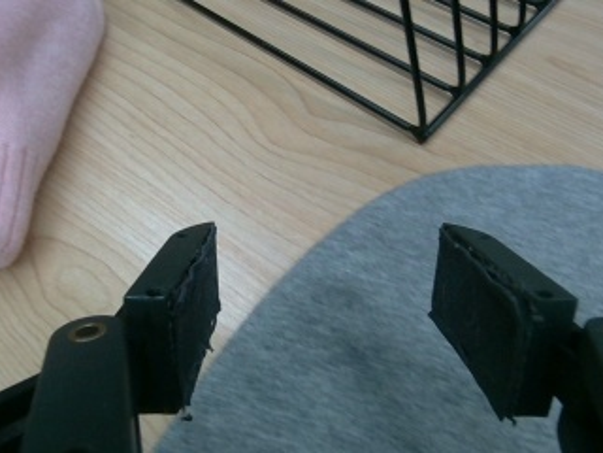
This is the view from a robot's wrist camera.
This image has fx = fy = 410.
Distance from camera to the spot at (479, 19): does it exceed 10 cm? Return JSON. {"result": true}
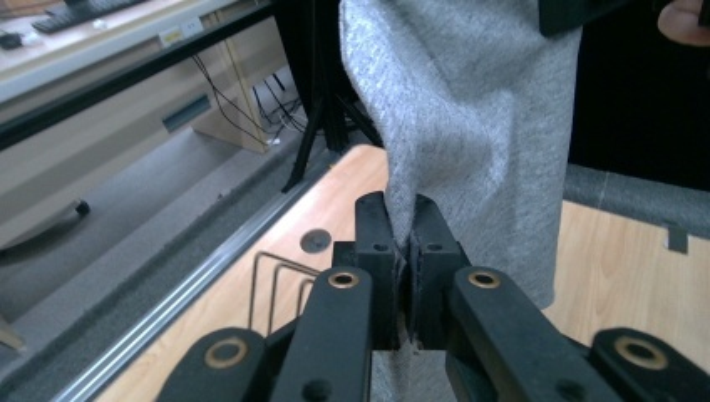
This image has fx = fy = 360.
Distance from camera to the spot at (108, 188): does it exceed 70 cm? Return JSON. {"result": true}
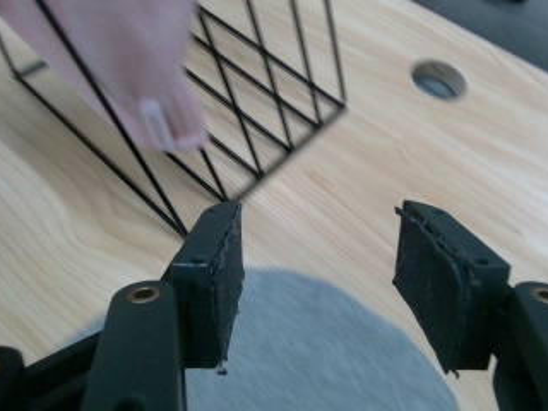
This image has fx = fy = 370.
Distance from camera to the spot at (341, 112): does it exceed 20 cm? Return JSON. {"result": true}
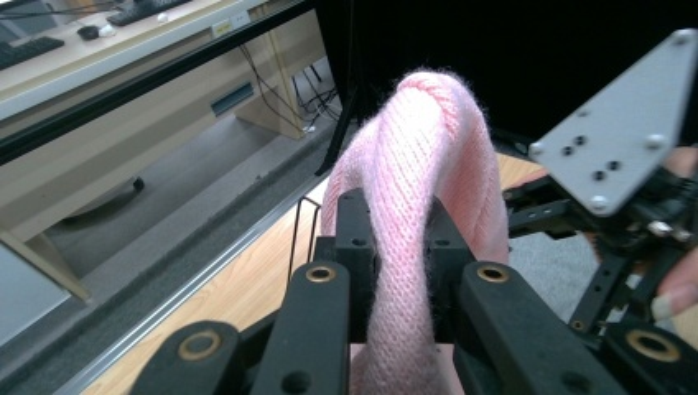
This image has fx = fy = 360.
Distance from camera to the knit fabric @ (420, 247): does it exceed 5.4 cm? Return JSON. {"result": true}
